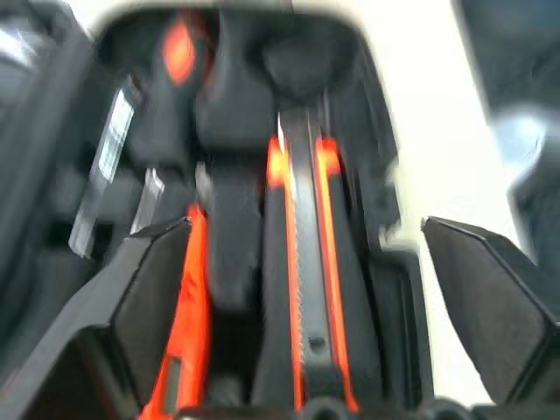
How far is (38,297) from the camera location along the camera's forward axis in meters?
0.114

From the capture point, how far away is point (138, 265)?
68 mm

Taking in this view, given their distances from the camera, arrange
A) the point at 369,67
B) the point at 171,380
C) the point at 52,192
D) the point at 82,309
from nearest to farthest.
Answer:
the point at 82,309, the point at 171,380, the point at 52,192, the point at 369,67

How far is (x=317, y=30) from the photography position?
18.6 cm

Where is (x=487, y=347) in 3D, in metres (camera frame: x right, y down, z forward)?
(0.043, 0.028, 0.071)

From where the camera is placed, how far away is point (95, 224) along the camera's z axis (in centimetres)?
13.0

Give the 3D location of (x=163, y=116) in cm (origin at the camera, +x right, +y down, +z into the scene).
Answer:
(-5.1, -4.3, 14.9)

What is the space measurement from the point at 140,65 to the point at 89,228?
97 millimetres

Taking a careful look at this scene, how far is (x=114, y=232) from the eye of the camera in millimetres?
129

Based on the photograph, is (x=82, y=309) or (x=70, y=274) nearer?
(x=82, y=309)

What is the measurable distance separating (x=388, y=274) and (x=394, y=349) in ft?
0.081

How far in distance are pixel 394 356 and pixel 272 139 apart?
99 millimetres

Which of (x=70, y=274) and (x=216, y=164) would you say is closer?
(x=70, y=274)

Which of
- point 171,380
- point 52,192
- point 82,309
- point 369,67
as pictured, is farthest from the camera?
point 369,67

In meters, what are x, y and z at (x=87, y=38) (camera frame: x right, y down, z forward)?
(-0.096, -0.088, 0.169)

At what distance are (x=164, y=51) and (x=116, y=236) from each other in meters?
0.101

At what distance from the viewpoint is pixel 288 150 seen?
0.142 meters

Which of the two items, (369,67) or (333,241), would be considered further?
(369,67)

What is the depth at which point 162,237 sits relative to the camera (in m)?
0.079

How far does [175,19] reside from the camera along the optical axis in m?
0.186

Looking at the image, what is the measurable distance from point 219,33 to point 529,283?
183 mm

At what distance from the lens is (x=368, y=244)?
0.410 feet

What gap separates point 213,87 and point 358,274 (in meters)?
0.109
